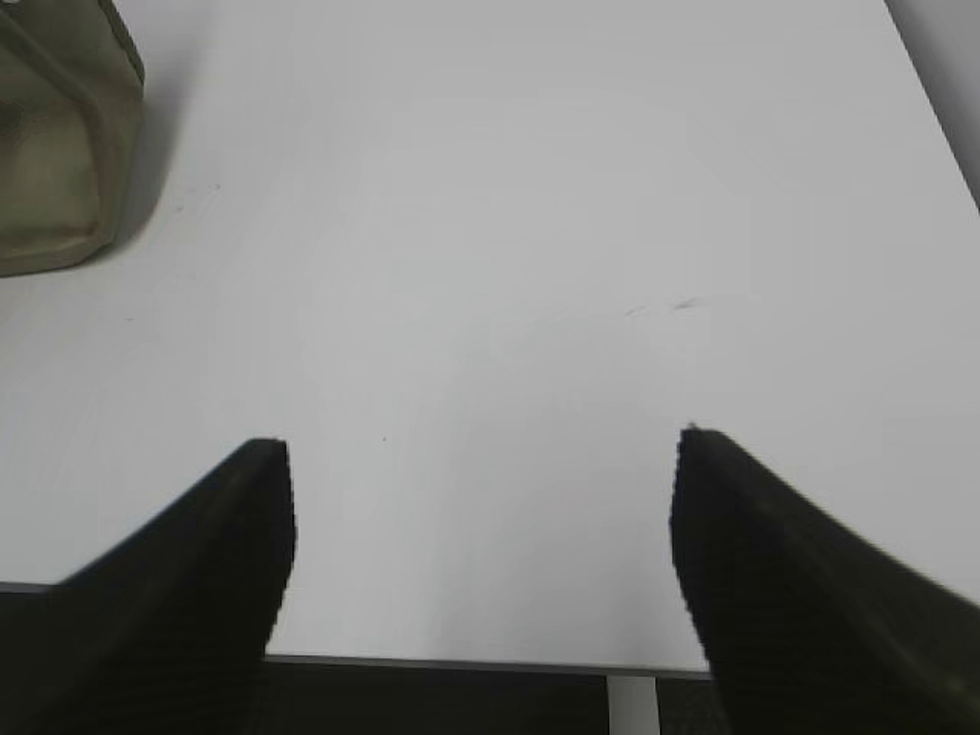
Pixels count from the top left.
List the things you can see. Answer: White tabletop, olive-green fabric item, two dark gripper fingers
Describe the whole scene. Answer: A mostly empty white tabletop fills the view, with a few small dark marks on its surface. Part of an olive-green fabric item sits at the upper left, and two dark gripper fingers reach in from the bottom corners.
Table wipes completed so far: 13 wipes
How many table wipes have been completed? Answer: 13 wipes have been completed so far.
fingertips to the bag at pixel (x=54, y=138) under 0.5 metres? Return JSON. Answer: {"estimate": true}
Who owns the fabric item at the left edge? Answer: I can't tell from the photo who owns it.
